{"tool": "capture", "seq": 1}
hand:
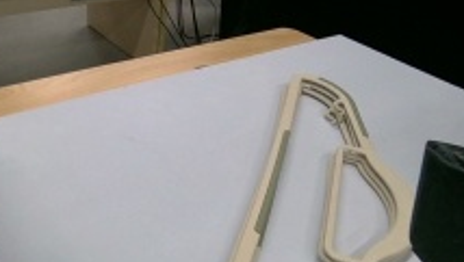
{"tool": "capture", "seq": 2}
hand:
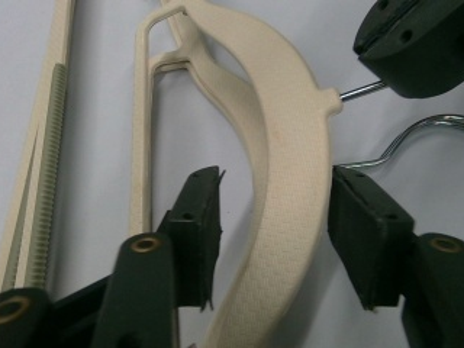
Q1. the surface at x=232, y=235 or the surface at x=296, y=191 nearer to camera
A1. the surface at x=296, y=191

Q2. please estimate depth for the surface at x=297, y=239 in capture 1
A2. 14.7 inches

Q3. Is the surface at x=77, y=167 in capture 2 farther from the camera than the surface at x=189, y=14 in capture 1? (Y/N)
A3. N

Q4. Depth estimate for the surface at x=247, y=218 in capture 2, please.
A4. 5.0 inches

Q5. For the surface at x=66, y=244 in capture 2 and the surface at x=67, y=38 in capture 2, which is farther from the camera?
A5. the surface at x=67, y=38 in capture 2

